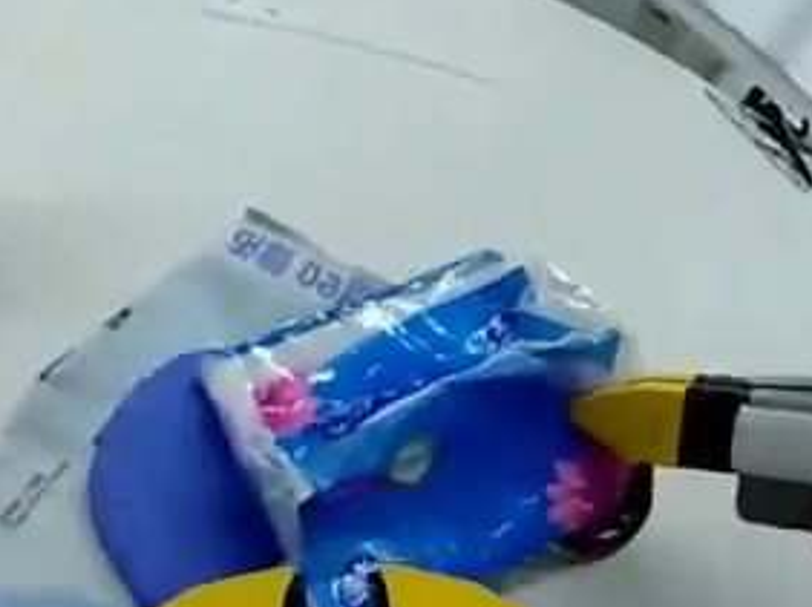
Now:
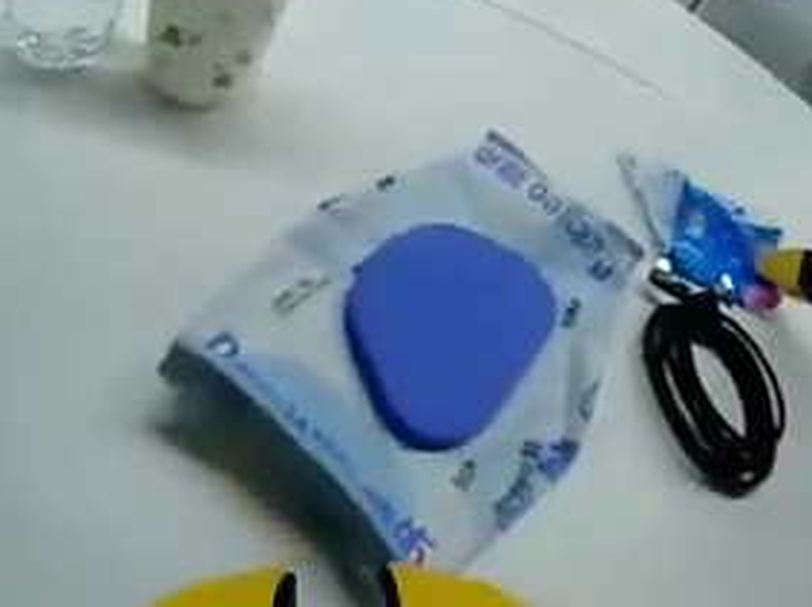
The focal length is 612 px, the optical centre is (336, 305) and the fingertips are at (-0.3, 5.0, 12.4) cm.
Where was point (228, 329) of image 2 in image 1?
out of view
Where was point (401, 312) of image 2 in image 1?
[153, 483]
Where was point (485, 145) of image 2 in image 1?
[243, 228]
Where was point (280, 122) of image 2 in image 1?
[17, 253]
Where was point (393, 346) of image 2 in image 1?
[146, 532]
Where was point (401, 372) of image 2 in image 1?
[159, 561]
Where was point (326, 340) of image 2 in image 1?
[72, 542]
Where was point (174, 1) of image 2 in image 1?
out of view
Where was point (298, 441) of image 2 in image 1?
out of view
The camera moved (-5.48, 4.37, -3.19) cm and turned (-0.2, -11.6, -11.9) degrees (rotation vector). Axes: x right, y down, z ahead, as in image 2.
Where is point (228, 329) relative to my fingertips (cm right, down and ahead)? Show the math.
Same point in image 1: out of view, so can't triangulate
Depth by eye ≈ 18.3 cm
Right of the camera = (x - centre x) × depth / focal length = (228 - 336) × 18.3 / 612 = -3.2 cm
Down from the camera = (y - centre y) × depth / focal length = (329 - 305) × 18.3 / 612 = 0.7 cm
From the fingertips = (right, down, depth) - fingertips = (-3.2, 0.7, 18.3) - (-0.3, 5.0, 12.4) = (-2.9, -4.3, 5.9) cm
Between the fingers? no
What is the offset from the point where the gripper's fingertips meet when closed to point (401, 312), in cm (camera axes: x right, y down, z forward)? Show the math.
Same point in image 1: (153, 483)
Lens distortion: too large to triangulate
Depth by eye ≈ 22.1 cm
Right of the camera = (x - centre x) × depth / focal length = (401 - 336) × 22.1 / 612 = 2.3 cm
Down from the camera = (y - centre y) × depth / focal length = (312 - 305) × 22.1 / 612 = 0.3 cm
From the fingertips = (right, down, depth) - fingertips = (2.3, 0.3, 22.1) - (-0.3, 5.0, 12.4) = (2.6, -4.7, 9.7) cm
Between the fingers? no
